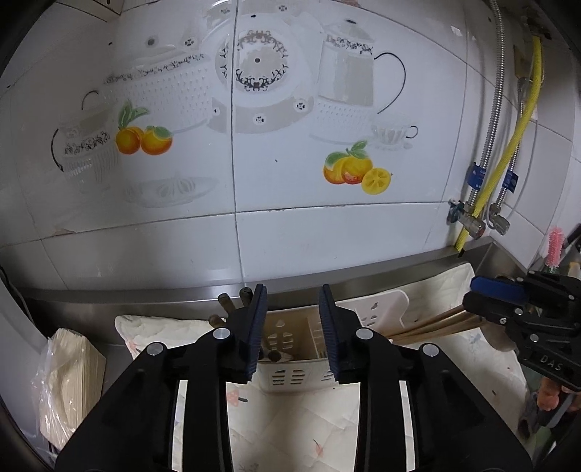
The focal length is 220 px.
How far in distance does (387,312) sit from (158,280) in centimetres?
32.4

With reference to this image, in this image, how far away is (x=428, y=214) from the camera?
0.332 metres

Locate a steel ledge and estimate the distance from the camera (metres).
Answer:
(363, 280), 0.335 metres

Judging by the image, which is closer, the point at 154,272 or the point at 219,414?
the point at 219,414

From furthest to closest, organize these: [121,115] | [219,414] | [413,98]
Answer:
[413,98], [121,115], [219,414]

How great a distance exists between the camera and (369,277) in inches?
13.22

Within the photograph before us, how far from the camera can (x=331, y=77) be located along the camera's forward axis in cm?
18.5

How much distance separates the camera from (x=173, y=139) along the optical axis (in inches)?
7.16

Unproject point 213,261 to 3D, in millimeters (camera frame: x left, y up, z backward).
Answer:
(102, -35, -275)

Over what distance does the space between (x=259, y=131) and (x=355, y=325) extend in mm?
191

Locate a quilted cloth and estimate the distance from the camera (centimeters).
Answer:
(291, 418), 23.4 centimeters

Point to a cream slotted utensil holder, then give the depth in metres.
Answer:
[287, 378], 0.221 metres

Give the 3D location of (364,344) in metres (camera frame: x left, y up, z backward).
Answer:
(-0.028, -0.042, -0.075)

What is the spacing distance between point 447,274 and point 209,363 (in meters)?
0.509

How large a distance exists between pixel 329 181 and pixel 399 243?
7.27 inches

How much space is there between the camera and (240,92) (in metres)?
0.176

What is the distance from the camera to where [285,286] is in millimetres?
308

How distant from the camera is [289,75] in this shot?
17.6 cm

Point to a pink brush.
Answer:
(555, 251)

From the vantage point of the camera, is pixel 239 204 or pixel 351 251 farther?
pixel 351 251

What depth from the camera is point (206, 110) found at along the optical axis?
177 millimetres
